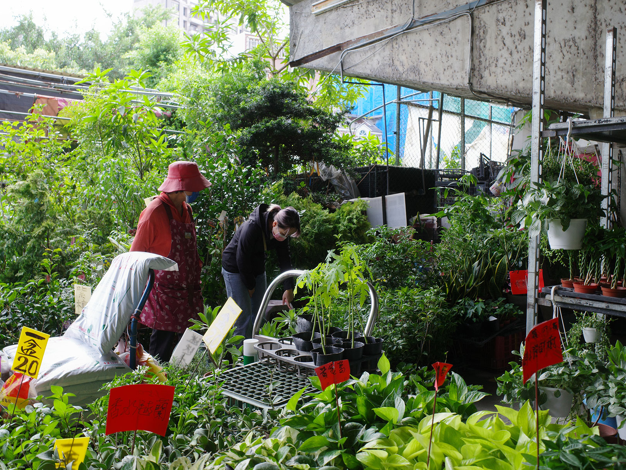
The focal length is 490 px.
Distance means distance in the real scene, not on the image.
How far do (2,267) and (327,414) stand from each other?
3.71 meters

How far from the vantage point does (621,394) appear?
71.8 inches

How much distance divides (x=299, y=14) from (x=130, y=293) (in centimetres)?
393

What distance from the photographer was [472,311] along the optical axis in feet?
12.1

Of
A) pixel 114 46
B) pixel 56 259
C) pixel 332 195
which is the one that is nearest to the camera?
pixel 56 259

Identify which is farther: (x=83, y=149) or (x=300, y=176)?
(x=300, y=176)

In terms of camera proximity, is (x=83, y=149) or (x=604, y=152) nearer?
(x=604, y=152)

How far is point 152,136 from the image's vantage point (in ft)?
14.8

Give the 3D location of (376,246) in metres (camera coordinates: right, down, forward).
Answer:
(0.50, 0.09, 3.89)

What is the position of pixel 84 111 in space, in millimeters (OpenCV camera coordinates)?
(-2166, -1165, 4603)

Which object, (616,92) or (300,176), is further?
(300,176)

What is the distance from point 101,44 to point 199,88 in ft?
58.6

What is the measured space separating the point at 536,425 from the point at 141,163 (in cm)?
414

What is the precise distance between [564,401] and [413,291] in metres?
1.42

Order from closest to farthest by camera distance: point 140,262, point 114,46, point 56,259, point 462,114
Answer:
point 140,262
point 56,259
point 462,114
point 114,46

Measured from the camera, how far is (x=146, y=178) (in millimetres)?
4169

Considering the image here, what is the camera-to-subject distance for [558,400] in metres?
2.04

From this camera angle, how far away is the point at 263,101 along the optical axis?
622 cm

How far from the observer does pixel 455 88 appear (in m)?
4.06

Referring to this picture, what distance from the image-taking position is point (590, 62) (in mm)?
3313

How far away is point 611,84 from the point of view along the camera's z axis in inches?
104

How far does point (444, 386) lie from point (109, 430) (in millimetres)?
1209

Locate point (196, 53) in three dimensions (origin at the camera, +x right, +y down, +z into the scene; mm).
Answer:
(-2111, -3261, 8809)
